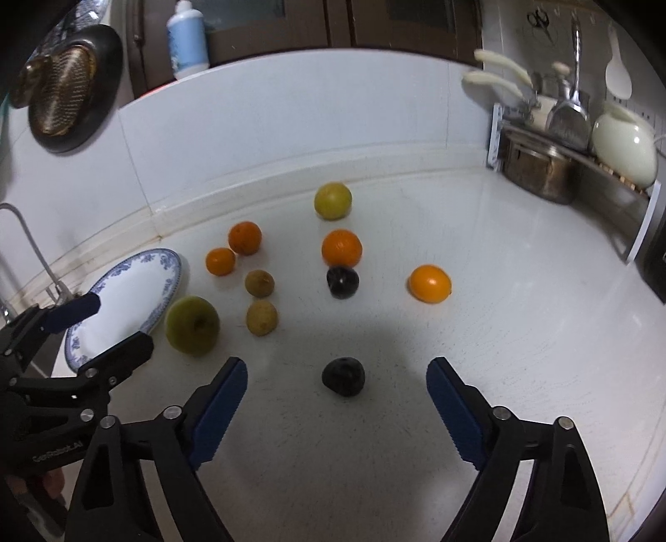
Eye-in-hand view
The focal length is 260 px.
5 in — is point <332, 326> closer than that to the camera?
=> no
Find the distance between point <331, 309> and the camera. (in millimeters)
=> approx. 223 mm
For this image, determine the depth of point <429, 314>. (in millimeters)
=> approx. 209 mm
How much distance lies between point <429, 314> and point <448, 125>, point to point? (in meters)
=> approx. 0.440 m
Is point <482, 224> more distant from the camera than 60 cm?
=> no
